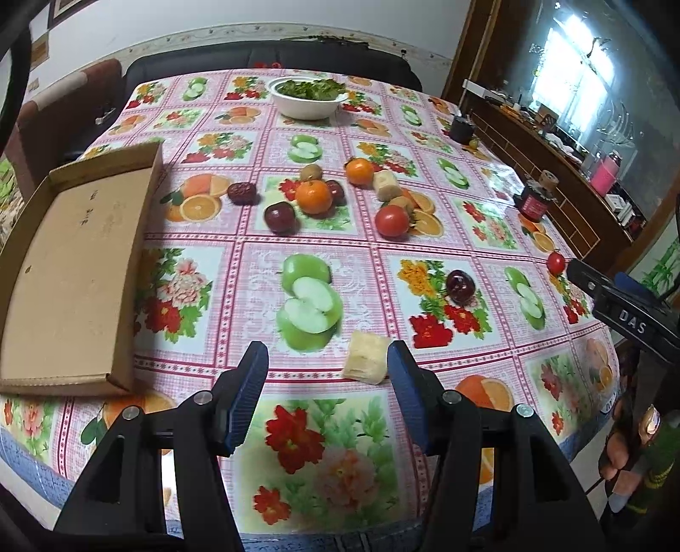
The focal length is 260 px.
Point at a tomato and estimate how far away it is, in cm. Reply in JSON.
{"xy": [391, 220], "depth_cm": 23.6}
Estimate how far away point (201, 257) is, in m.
0.204
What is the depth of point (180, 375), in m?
0.144
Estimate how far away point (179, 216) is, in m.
0.228
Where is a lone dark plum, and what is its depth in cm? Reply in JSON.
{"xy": [460, 287], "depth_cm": 20.5}
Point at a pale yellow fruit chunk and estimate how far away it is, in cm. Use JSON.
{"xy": [366, 357], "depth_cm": 14.8}
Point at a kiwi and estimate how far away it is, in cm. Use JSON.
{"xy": [310, 172], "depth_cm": 27.1}
